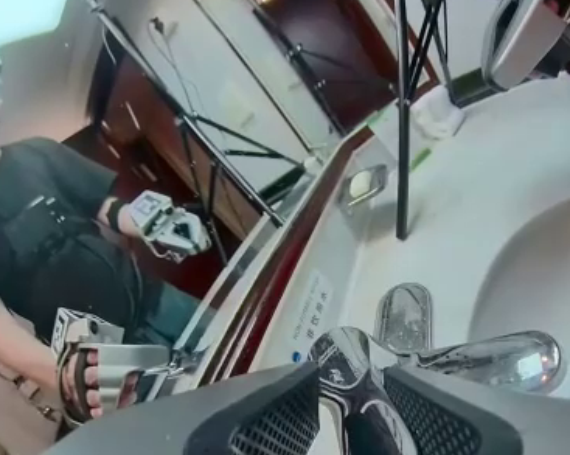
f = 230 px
Question: Next: pixel [333, 319] or pixel [170, 343], which is closer to the camera?
Answer: pixel [333, 319]

Question: Between pixel [320, 93] and pixel [412, 311], which is further from where the shot was taken?
Answer: pixel [320, 93]

Question: Could you tell me how far apart pixel [170, 343] and pixel [424, 235] really are? No need to be exact.
Answer: 0.74 meters

Question: How far away does pixel [424, 235] sit from the point where this was shot? No need to be exact.
Answer: 0.29 meters

Question: What is the distance between the camera and pixel [272, 31]? No need to be exact.
Answer: 0.66 meters

Question: Distance of pixel [152, 308] from the lens? No need to be exact.
Answer: 0.66 meters

Question: I'd like to know the distance between pixel [333, 319] and pixel [412, 311]. No need to be exact.
Answer: 0.10 meters

